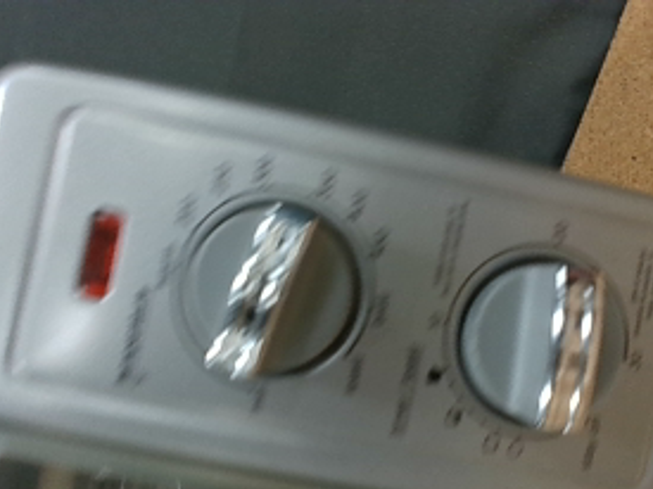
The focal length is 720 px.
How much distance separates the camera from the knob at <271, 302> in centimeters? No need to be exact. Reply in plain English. That's 14 centimetres.
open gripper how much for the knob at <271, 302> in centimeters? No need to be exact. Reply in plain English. Best guess: 4 centimetres.
